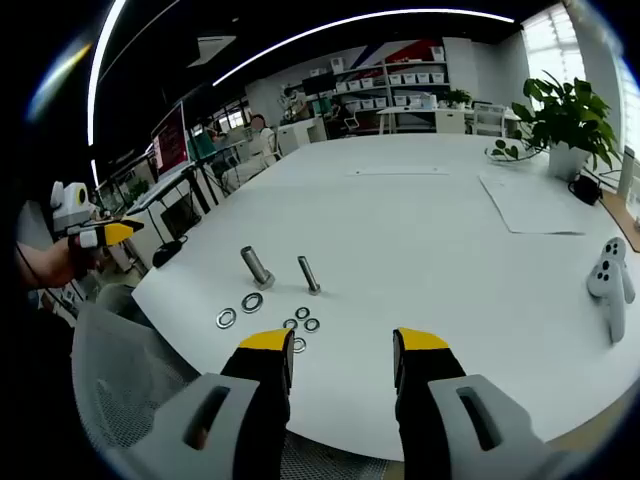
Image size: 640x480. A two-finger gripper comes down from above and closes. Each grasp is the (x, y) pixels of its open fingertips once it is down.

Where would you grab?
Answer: [[240, 269], [270, 262]]

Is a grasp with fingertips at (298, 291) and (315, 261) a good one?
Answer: Yes

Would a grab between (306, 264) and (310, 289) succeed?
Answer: Yes

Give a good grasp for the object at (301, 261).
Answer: [[297, 284], [319, 267]]

